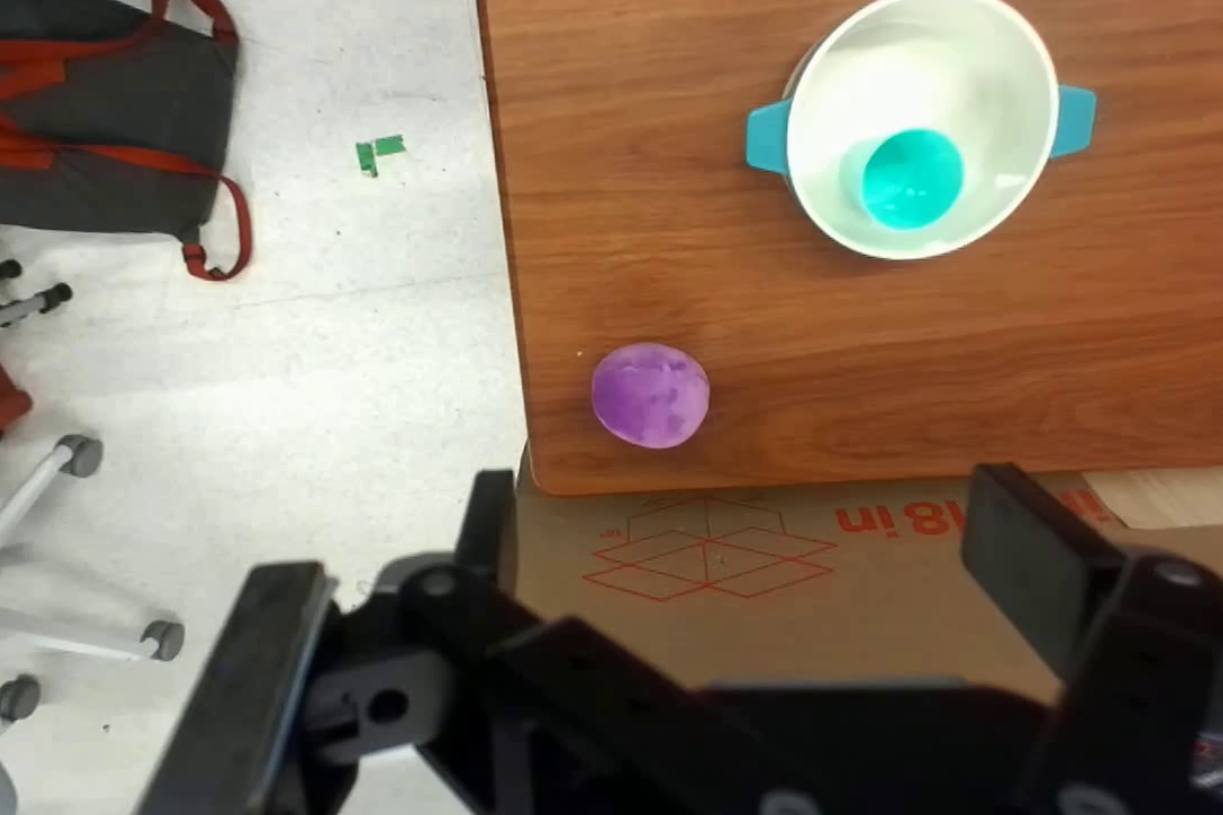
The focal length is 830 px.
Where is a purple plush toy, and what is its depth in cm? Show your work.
Position in the image: (648, 380)
Endpoints: (592, 396), (708, 396)
Apparent span = 708 - 592 = 116 px
True span: about 6.6 cm
Distance = focal length * true span / apparent span = 830 * 6.6 / 116 = 47.2 cm
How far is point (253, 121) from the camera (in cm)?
120.8
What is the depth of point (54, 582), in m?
1.509
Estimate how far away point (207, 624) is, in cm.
152.7
